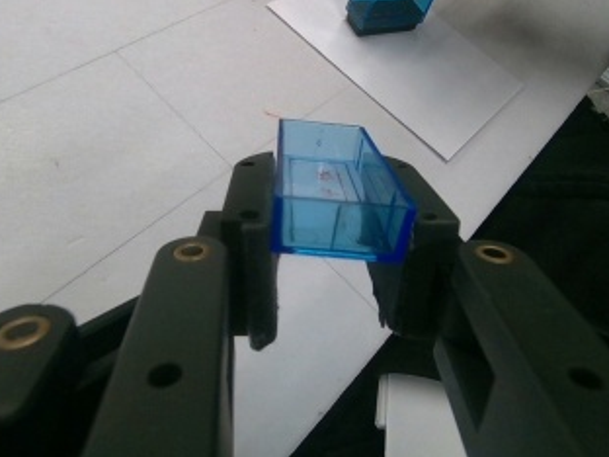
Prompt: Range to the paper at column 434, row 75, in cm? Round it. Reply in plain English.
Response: From the lens, the paper at column 434, row 75 is about 27 cm away.

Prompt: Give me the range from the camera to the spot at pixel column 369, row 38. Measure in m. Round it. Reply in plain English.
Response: The camera is separated from the spot at pixel column 369, row 38 by 0.27 m.

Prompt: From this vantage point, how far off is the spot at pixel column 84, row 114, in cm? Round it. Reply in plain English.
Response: The depth of the spot at pixel column 84, row 114 is 20 cm.

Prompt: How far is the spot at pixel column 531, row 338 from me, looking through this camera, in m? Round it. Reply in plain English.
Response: The spot at pixel column 531, row 338 is at a depth of 0.06 m.

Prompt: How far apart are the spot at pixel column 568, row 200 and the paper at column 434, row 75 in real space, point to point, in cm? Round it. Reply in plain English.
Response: The estimated distance from the paper at column 434, row 75 to the spot at pixel column 568, row 200 is 11 cm.

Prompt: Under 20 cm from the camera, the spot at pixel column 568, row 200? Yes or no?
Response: No.

